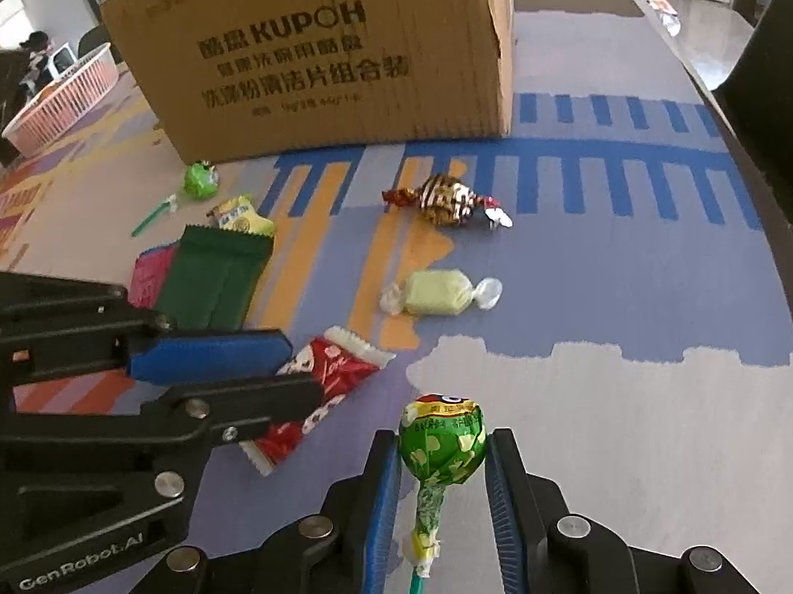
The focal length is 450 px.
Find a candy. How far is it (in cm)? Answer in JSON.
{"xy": [434, 289], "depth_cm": 17.4}
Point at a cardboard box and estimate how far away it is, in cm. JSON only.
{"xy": [357, 15], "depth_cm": 17.3}
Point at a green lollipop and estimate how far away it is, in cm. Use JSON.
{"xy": [442, 430], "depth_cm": 10.9}
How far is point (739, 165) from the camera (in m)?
0.203
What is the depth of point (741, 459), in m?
0.129
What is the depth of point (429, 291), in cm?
17.4
